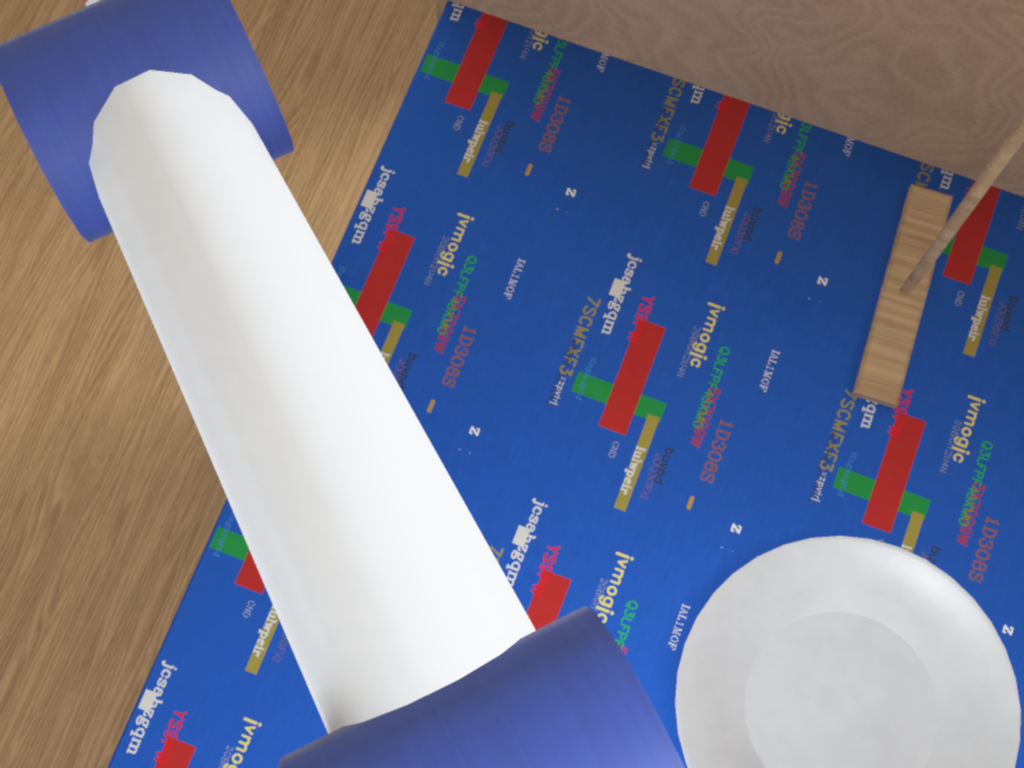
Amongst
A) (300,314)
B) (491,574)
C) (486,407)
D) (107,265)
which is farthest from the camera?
(107,265)

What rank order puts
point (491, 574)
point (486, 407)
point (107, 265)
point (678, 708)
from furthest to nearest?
point (107, 265)
point (486, 407)
point (678, 708)
point (491, 574)

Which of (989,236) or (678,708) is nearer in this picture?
(678,708)

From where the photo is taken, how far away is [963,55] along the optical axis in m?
0.945

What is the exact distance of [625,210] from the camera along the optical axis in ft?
3.538

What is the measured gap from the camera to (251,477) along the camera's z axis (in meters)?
0.524

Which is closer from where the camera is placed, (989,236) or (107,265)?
(989,236)

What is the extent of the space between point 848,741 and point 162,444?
1.210 metres

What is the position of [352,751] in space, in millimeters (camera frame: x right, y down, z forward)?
(-46, 106, 440)

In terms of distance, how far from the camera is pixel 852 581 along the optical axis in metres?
0.993

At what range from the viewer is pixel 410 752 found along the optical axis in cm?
43.0

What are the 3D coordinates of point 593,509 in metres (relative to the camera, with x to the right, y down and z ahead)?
(0.055, 0.084, 1.019)

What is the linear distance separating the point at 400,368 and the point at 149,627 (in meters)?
0.989

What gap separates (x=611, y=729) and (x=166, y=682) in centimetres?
62.9

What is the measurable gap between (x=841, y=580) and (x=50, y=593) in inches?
48.37

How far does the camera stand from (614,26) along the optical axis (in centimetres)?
107.1

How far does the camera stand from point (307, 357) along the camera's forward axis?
1.782 ft

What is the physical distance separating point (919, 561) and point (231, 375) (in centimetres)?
58.0

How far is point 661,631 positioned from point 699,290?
239mm

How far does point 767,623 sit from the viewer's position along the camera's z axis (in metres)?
0.991

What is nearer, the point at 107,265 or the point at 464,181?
the point at 464,181

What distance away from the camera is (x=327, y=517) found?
498 mm

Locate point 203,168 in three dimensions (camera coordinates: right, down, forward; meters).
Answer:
(-0.124, -0.087, 0.614)
